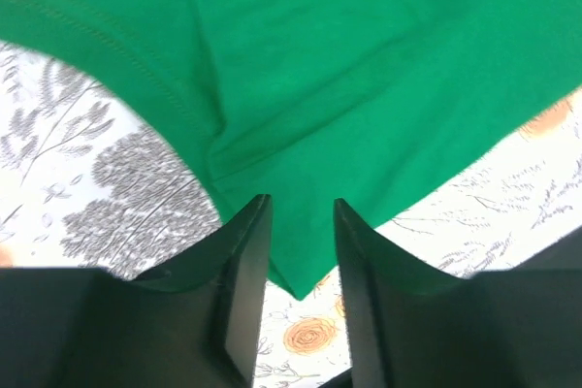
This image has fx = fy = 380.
From the end effector fingertips to the green t-shirt near <369, 68> it is 7.9cm.
